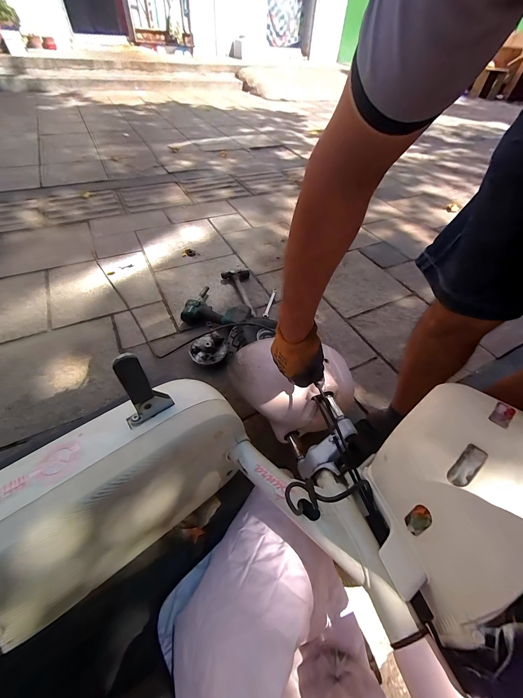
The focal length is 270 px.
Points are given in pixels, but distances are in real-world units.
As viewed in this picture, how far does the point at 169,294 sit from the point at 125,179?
4.629 feet

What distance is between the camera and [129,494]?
0.423 metres

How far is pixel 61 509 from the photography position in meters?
0.364

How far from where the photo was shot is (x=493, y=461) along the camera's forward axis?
351 millimetres

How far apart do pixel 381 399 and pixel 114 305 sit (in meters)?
1.023

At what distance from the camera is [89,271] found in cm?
116.8

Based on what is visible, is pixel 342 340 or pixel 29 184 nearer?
pixel 342 340

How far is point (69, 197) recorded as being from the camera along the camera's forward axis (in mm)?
1650

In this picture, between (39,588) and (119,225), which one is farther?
(119,225)

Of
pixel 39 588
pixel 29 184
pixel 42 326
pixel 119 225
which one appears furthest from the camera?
pixel 29 184

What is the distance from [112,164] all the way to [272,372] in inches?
92.31

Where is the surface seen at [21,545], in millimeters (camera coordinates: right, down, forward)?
(-308, 253, 345)

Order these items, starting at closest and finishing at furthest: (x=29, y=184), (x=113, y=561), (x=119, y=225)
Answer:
(x=113, y=561), (x=119, y=225), (x=29, y=184)

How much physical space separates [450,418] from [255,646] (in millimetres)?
434

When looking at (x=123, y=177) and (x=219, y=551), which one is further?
(x=123, y=177)

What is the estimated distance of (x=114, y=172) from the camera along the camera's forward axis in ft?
6.470

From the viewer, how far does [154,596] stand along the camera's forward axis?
1.767 ft

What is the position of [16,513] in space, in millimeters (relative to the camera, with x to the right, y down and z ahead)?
(-330, 222, 362)

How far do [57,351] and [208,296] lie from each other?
0.563 m

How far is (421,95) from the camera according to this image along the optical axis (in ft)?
0.681

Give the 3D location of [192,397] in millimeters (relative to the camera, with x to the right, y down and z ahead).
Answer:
(-131, 91, 507)

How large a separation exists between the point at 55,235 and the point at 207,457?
4.582 feet

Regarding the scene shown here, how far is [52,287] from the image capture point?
1.087 m
